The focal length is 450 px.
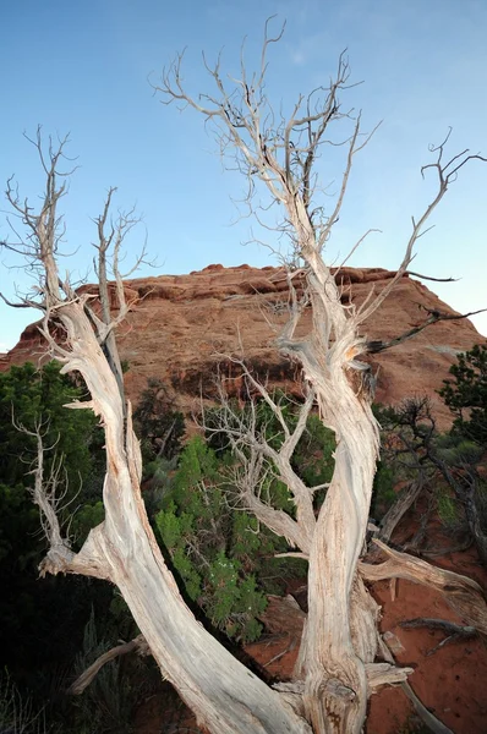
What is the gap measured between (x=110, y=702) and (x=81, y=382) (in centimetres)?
1407

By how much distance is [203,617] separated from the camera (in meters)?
6.17

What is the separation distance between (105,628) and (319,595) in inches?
173

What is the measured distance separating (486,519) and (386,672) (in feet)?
16.1

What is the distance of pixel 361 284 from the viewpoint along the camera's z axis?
1549 inches

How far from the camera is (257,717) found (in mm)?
3016

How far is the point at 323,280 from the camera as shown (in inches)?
151

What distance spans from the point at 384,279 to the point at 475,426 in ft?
109

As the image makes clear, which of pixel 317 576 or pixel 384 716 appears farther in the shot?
pixel 384 716

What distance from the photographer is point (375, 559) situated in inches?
245

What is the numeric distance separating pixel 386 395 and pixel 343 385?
77.8 ft

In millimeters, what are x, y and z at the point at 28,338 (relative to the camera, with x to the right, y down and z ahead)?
(-19342, -2590, 40438)

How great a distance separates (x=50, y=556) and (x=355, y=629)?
2.56 meters

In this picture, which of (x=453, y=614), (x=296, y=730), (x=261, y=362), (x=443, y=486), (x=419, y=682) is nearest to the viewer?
(x=296, y=730)

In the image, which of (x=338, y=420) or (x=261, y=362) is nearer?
(x=338, y=420)

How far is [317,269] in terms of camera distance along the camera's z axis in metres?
3.87

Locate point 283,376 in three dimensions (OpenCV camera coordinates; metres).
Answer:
(2.45, 0.56, 27.61)

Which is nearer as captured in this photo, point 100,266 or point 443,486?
point 100,266

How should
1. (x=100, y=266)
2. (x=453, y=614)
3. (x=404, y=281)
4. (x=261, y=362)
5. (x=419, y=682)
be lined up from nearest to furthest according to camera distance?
(x=100, y=266) → (x=419, y=682) → (x=453, y=614) → (x=261, y=362) → (x=404, y=281)

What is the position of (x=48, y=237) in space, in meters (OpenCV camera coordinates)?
(-1.71, -1.13, 3.94)

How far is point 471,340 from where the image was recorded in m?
32.8

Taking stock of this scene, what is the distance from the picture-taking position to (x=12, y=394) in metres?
6.73

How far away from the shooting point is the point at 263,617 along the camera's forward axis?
675cm
